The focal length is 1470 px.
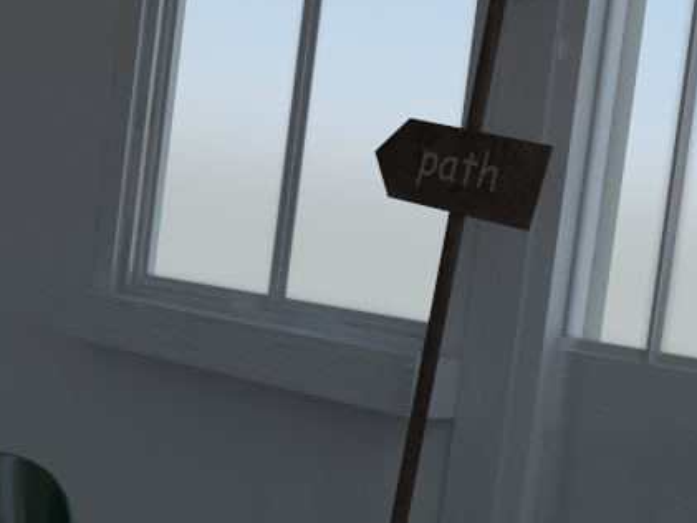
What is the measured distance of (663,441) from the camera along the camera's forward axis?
294 cm

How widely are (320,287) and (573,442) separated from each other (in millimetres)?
898

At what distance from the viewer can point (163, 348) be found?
381cm

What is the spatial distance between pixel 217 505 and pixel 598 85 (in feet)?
4.99

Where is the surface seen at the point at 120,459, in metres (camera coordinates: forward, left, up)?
(4.19, 0.65, -0.57)

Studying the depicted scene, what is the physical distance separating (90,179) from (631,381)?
201 centimetres

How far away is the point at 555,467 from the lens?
3.13 metres

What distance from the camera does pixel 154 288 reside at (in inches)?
165

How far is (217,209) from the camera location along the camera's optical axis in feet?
13.3

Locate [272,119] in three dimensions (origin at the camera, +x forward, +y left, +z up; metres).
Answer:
(3.92, 0.20, 0.37)

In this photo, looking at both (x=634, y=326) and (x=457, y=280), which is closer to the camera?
(x=634, y=326)

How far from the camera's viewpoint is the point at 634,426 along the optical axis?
2.99m

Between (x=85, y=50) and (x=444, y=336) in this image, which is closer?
(x=444, y=336)

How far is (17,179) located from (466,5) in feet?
6.08

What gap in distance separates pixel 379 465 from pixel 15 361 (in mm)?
1644

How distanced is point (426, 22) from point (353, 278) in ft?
2.12

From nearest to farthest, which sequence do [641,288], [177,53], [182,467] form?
[641,288]
[182,467]
[177,53]

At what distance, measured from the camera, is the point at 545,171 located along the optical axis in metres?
2.94

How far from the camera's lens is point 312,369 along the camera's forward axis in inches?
134

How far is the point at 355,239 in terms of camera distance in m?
3.65

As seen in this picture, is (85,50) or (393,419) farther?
(85,50)

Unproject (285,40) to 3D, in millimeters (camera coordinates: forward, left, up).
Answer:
(3907, 166, 581)

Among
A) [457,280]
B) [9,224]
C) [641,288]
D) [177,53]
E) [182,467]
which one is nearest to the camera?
[641,288]
